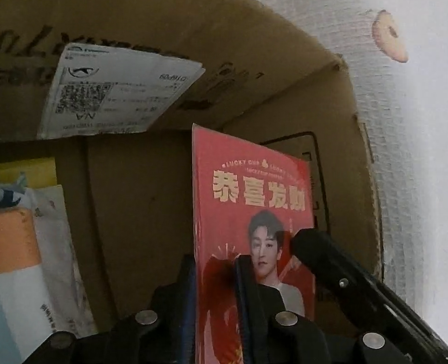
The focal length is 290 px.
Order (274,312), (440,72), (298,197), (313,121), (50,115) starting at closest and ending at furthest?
(274,312), (50,115), (298,197), (313,121), (440,72)

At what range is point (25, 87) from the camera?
0.097 m

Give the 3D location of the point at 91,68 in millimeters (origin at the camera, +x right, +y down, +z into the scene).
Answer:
(-57, -50, 108)

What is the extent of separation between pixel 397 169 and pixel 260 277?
0.164 meters

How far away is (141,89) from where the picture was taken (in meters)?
0.140

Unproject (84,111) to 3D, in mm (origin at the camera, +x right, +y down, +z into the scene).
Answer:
(-75, -39, 138)

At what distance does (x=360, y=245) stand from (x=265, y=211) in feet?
0.325

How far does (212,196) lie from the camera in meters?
0.131

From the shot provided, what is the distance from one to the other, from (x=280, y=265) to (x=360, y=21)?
0.227 m

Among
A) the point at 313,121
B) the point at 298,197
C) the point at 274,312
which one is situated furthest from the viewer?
the point at 313,121

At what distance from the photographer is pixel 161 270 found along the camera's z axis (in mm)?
251

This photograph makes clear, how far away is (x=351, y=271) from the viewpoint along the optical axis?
0.418 feet

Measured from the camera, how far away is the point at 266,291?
0.313 ft

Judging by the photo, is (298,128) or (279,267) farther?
(298,128)

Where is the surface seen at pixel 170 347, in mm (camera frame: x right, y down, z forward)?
(-15, 45, 67)

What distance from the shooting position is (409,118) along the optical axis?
209 mm

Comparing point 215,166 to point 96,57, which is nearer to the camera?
point 96,57

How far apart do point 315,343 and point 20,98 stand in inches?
5.78

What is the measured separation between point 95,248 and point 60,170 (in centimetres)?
6.9

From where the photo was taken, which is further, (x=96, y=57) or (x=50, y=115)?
(x=50, y=115)

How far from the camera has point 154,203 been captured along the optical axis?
256 mm

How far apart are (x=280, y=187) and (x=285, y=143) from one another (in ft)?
0.256

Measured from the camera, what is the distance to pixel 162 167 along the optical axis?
26.6cm
